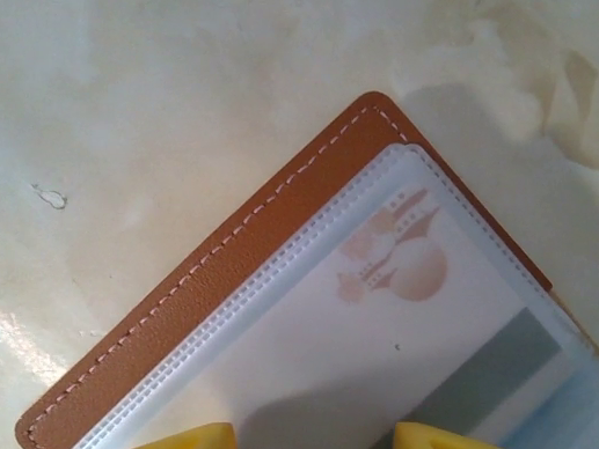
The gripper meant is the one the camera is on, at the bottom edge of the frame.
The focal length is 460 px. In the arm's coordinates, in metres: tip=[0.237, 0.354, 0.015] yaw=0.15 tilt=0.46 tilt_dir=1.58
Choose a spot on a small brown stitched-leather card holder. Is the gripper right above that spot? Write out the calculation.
Small brown stitched-leather card holder: pixel (167, 303)
Going straight down, the gripper lands at: (314, 442)
Gap right in the picture ≈ -0.031 m
Gap up in the picture ≈ 0.029 m
Picture right, in the arm's axes = (cos(yaw), sin(yaw)) = (cos(0.15), sin(0.15)) = (0.989, 0.149)
Picture up, in the arm's axes = (-sin(yaw), cos(yaw)) = (-0.149, 0.989)
Move = gap right × picture right + gap up × picture up = -0.031 × (0.989, 0.149) + 0.029 × (-0.149, 0.989) = (-0.035, 0.024) m
Target = tip + move = (0.237, 0.354) + (-0.035, 0.024) = (0.202, 0.378) m
Distance to move = √((-0.035)² + 0.024²) = 0.042 m
Lined up (within 0.02 m)? 0.042 ≥ 0.02, so no
